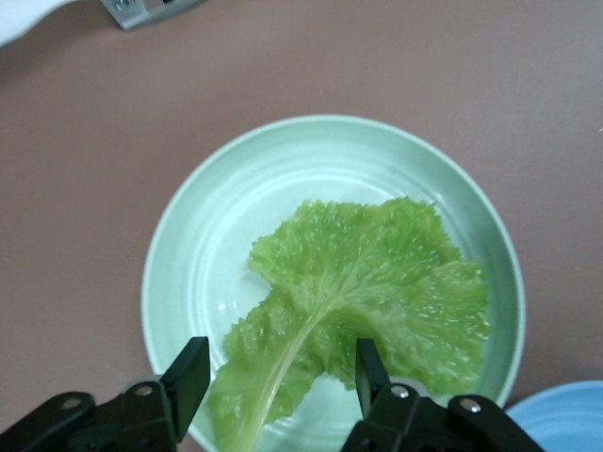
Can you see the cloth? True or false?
false
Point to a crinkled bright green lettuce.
(363, 293)
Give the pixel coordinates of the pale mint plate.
(188, 245)
